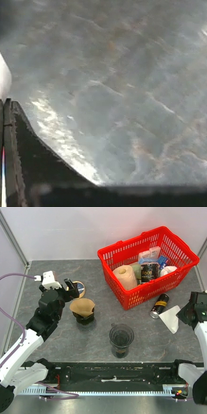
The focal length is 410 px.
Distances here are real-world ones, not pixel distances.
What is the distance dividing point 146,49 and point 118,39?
21mm

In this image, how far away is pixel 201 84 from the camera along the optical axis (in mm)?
314

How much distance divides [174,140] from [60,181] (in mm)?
255

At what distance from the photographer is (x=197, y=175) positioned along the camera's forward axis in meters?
0.330

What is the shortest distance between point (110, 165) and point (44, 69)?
9.3cm

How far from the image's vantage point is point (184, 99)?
318 mm

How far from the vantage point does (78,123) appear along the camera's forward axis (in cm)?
33.7

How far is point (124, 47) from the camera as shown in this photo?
1.038 ft

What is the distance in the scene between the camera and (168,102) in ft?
1.052

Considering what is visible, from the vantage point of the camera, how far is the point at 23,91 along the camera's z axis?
1.111 feet

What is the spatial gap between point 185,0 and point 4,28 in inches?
5.56

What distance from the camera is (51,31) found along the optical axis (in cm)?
32.2

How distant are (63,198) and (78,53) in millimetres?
293

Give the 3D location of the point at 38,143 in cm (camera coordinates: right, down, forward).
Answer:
(-1.6, 1.0, 10.1)

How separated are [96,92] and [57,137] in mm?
51

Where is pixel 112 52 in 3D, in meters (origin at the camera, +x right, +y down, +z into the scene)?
(0.006, -0.039, 0.319)

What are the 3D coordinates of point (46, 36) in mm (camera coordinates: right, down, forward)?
(-46, -54, 324)

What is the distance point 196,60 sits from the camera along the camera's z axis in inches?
12.23
